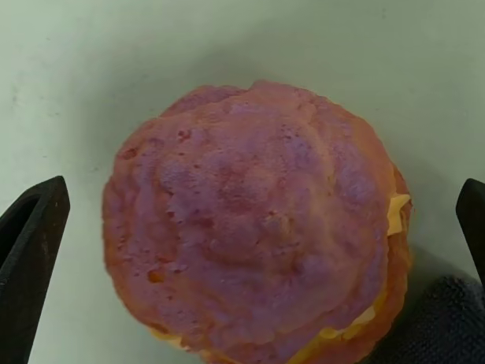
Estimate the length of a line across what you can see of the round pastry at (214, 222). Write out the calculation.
True size ≈ 7.0 cm
Edges: (102, 206), (410, 250)
Size in the image = √((410 - 102)² + (250 - 206)²) = 311 px
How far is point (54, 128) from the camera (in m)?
0.160
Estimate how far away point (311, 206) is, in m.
0.096
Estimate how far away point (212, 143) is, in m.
0.099
